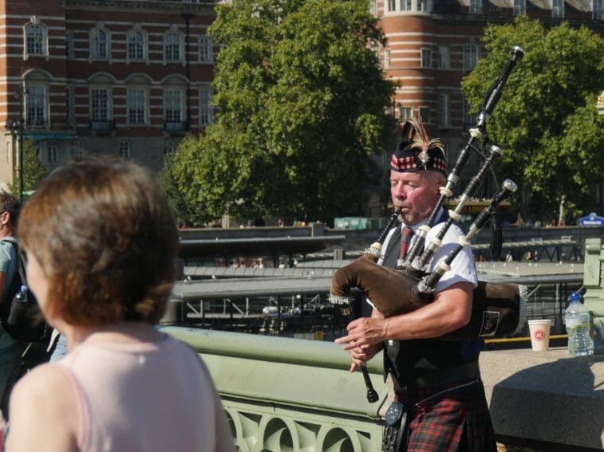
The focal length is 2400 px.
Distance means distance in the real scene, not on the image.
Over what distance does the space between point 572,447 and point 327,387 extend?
1.27 m

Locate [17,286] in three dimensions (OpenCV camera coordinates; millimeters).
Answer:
(-1352, 288, 11401)

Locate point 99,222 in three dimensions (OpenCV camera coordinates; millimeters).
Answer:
(-349, -5, 4134)

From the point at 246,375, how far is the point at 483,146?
223cm

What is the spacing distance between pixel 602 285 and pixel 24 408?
19.1m

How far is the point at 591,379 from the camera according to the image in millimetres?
7588

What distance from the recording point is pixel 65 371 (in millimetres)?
4030

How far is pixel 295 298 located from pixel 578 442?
41.0m

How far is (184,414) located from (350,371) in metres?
3.90

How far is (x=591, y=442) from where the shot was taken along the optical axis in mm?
7466

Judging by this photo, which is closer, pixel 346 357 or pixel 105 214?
pixel 105 214

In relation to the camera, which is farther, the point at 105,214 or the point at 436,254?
the point at 436,254

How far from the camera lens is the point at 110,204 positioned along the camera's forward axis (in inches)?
164

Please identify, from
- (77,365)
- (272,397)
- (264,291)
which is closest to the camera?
(77,365)

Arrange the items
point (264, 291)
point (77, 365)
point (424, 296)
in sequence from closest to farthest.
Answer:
point (77, 365)
point (424, 296)
point (264, 291)

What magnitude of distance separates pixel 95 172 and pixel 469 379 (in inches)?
130

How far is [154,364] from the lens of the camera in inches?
165

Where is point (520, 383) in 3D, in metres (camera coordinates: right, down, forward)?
(0.71, 0.52, 7.84)

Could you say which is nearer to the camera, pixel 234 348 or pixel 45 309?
pixel 45 309

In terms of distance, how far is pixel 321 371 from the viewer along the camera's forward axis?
8820 mm

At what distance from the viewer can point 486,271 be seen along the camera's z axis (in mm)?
48495

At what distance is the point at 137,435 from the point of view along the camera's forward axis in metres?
4.07

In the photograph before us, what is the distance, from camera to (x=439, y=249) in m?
7.31
